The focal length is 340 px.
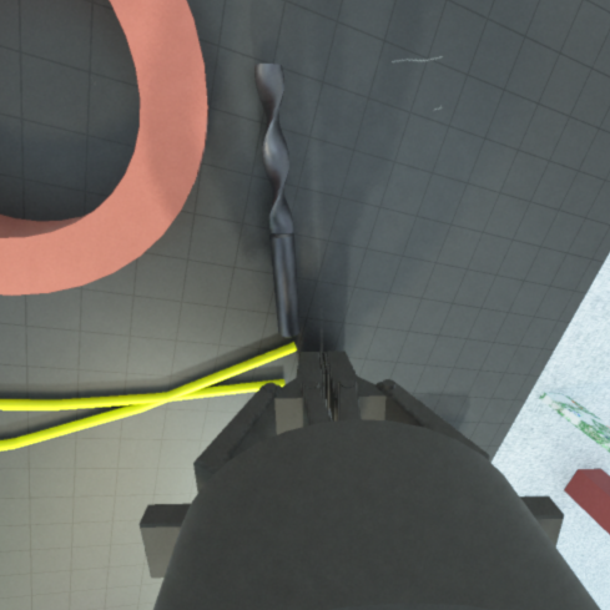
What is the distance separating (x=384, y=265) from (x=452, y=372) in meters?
0.078

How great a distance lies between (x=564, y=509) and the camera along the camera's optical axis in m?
2.174

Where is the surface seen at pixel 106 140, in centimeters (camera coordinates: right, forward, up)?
(-6.3, 10.6, 5.3)

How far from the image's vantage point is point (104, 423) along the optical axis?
14.8 centimetres

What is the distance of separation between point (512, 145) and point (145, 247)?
0.147m

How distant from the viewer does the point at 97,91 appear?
0.329ft

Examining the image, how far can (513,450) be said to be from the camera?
1.795m

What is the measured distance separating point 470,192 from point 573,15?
0.069 m

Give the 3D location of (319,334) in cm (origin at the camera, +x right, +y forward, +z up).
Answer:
(0.7, 15.7, -1.3)

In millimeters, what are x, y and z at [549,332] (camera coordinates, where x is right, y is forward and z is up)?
(134, 193, -14)

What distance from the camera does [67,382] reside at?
5.37 inches

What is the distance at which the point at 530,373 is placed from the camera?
203 millimetres

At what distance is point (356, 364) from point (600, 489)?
2.502 metres

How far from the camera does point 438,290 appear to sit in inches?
6.40

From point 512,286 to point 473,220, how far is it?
45mm

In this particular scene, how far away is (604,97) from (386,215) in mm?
103

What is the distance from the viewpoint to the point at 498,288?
0.562ft

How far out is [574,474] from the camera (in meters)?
2.026
